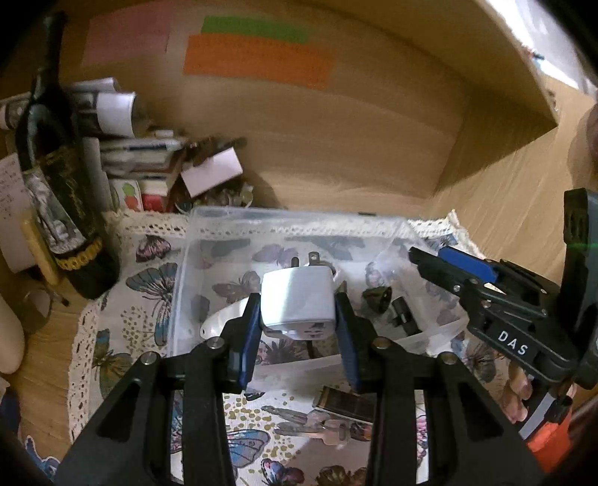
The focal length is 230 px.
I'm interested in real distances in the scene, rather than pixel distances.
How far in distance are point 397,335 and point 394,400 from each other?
0.673 ft

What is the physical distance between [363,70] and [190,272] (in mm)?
356

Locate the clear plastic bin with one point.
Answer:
(186, 269)

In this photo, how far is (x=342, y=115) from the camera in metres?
0.318

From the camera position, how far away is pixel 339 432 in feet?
0.451

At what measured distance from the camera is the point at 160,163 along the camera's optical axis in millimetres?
189

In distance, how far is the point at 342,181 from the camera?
398 mm

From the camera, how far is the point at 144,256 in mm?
221

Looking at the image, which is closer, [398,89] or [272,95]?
[272,95]

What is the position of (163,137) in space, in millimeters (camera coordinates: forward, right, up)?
(208, -154, 118)

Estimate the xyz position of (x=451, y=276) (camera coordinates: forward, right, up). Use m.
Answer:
(0.131, 0.104, -0.024)

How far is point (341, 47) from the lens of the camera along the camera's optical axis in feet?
0.787

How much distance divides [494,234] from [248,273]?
43.2 centimetres

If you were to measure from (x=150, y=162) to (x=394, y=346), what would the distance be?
241 millimetres

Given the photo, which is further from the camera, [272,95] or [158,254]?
[272,95]

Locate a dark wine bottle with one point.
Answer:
(63, 194)

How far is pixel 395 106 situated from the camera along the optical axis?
31.9 centimetres

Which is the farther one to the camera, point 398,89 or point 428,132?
point 428,132

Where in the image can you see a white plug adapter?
(297, 301)

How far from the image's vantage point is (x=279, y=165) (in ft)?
1.143
